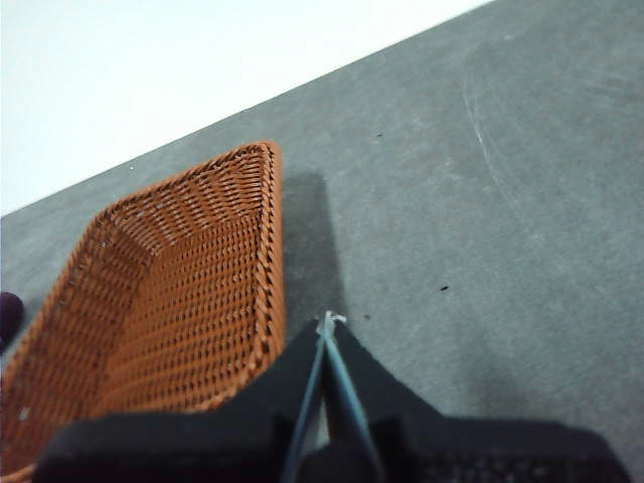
Give the straight-line distance between the brown wicker basket at pixel <159, 317> and the tool tip. (in centimetres) 27.5
